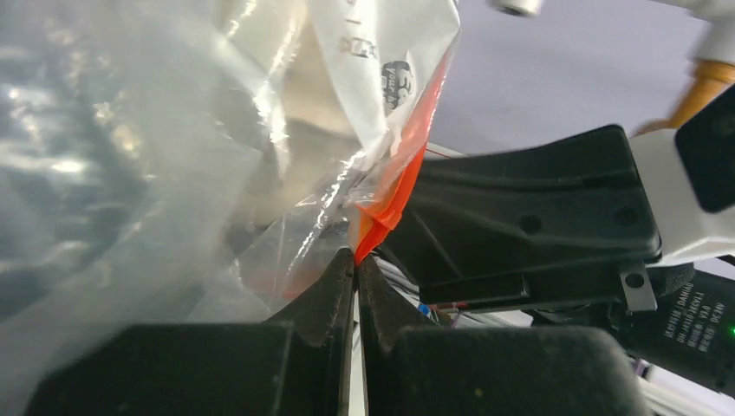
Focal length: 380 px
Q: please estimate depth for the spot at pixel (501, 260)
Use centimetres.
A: ~16 centimetres
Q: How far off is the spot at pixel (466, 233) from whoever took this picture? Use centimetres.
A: ~16 centimetres
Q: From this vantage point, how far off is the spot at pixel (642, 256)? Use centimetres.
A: ~14 centimetres
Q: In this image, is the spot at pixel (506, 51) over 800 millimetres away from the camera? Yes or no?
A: No
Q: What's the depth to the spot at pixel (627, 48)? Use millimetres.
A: ~612 millimetres
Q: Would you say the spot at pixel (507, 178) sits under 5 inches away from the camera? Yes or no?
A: No
